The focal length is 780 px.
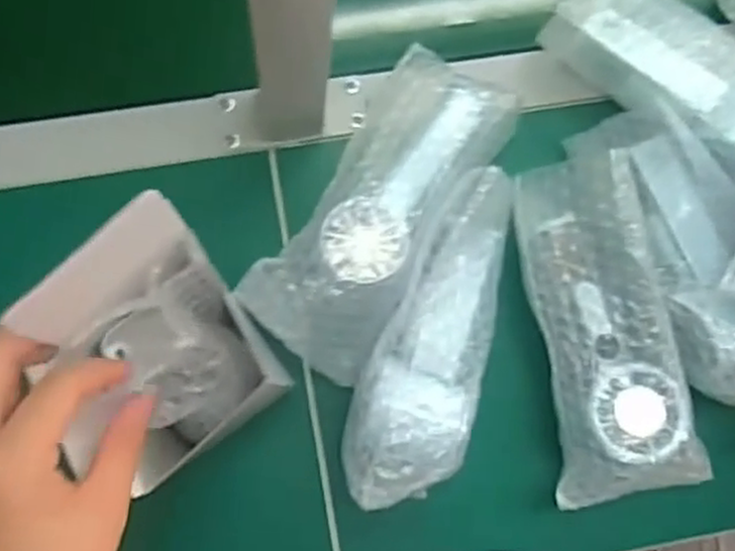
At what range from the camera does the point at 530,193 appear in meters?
0.48

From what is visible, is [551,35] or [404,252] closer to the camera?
[404,252]

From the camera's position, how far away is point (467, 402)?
45.2 centimetres

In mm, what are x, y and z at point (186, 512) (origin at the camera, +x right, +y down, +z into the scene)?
(-112, 146, 480)

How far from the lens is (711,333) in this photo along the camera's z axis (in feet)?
1.53

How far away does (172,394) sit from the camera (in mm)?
331

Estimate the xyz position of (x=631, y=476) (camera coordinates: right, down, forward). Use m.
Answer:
(0.149, 0.114, 0.445)

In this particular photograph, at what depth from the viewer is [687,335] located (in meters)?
0.48

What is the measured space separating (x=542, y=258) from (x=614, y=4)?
0.16 m

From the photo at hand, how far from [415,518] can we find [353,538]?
53 millimetres

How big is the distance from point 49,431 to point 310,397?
0.794 feet

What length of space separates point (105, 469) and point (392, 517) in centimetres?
39.3

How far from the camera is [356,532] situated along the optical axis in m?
0.64

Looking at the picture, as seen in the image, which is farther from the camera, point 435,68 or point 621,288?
point 435,68

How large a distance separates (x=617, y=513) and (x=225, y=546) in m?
0.29

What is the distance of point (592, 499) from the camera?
0.46 m

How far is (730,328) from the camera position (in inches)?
18.24

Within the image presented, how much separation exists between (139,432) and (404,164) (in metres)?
0.23

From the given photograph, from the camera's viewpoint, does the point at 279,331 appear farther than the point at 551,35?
No

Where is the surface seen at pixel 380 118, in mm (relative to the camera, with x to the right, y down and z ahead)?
(8, -100, 497)

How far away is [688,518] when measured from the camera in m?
0.56
